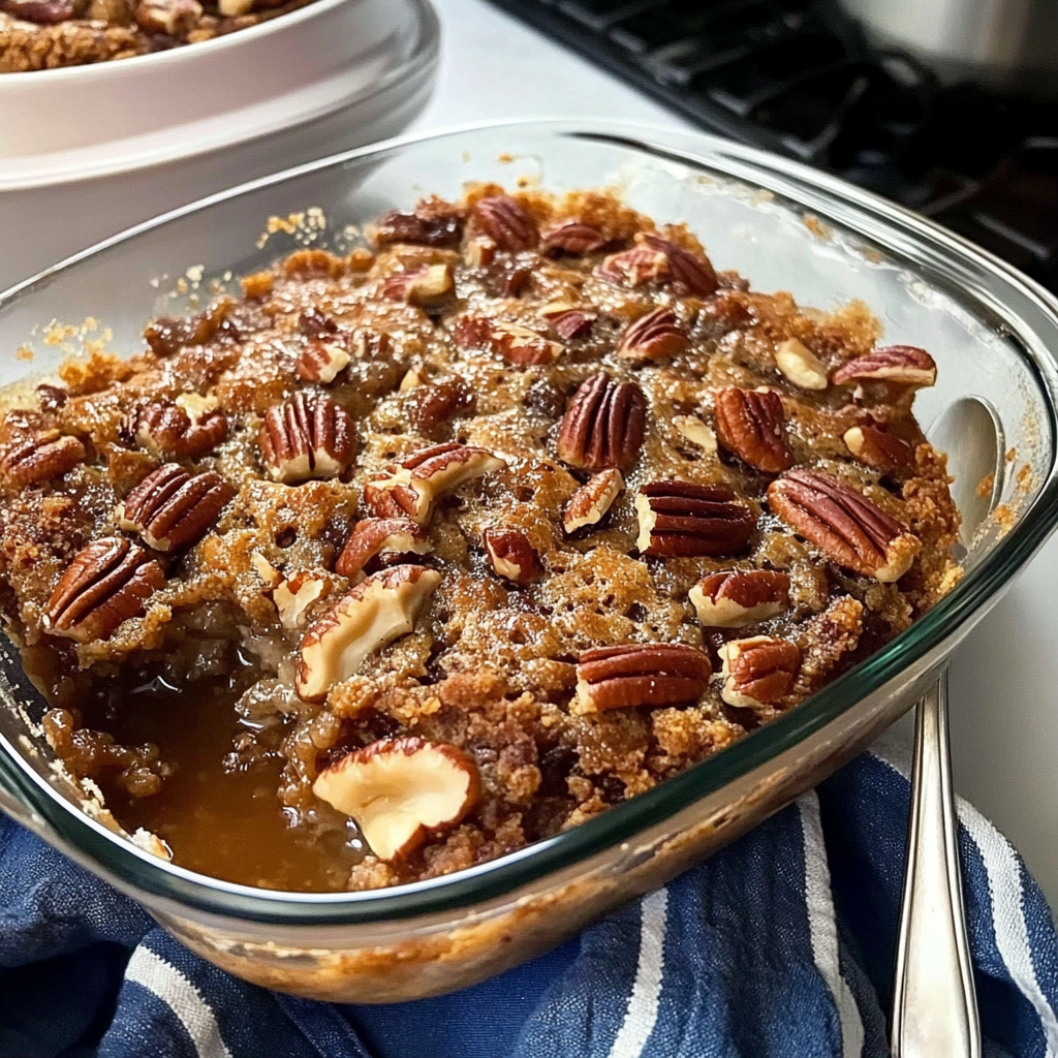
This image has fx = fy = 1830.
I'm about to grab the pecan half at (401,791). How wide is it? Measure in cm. 2.1 centimeters
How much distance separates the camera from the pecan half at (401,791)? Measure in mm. 328 millimeters
